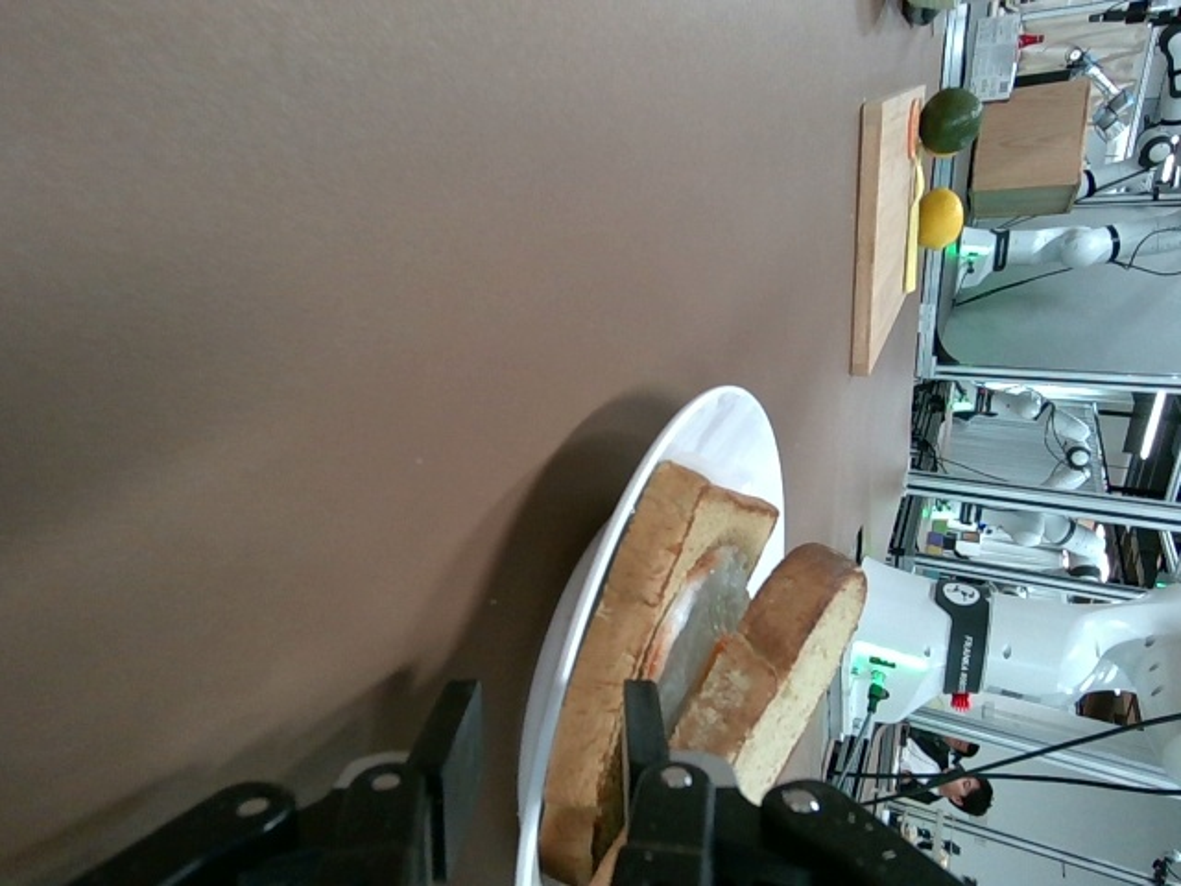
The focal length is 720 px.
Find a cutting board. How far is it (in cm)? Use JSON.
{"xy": [888, 167], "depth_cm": 64.4}
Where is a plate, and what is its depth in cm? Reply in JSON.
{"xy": [724, 438], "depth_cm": 25.7}
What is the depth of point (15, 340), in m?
0.09
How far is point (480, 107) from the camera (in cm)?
16.2
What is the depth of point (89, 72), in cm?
9.2
